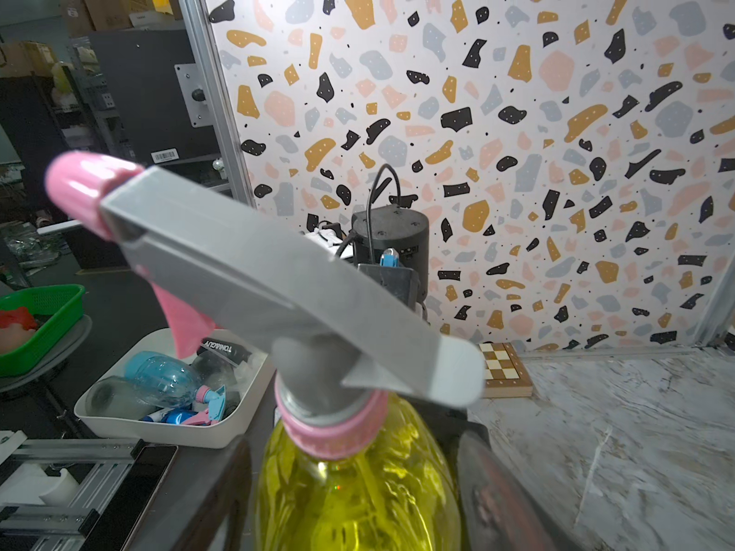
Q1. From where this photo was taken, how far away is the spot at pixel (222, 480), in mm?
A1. That's 74 mm.

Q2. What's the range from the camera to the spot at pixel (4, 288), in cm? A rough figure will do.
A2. 102 cm or so.

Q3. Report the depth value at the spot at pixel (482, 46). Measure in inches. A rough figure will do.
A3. Somewhere near 21 in.

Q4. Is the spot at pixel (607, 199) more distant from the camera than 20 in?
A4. Yes.

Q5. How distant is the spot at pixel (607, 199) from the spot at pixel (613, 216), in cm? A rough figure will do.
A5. Around 4 cm.

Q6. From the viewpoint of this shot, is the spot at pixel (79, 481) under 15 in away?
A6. No.

